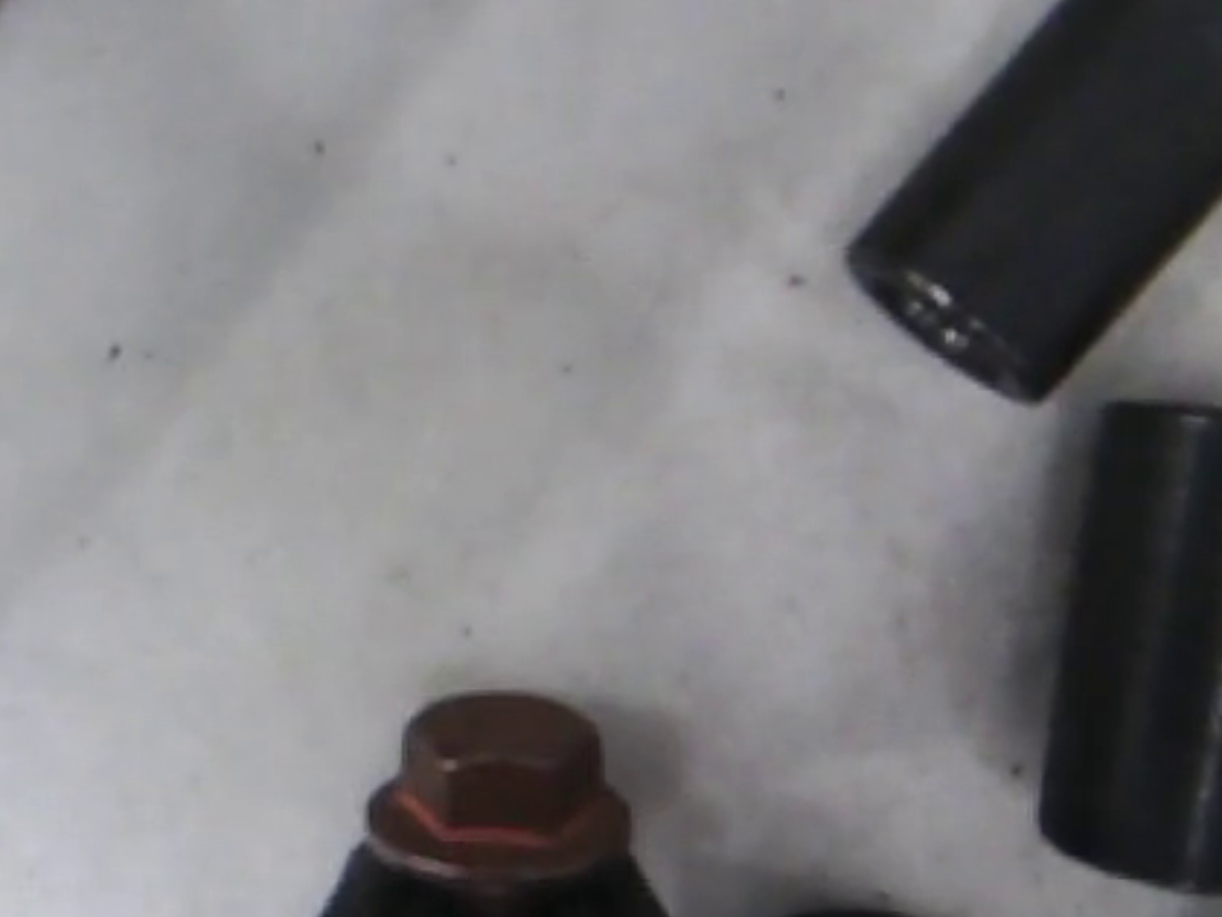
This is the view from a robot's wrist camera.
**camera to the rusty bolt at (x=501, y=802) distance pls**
~10.4 centimetres

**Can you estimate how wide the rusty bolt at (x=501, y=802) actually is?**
~1.7 centimetres

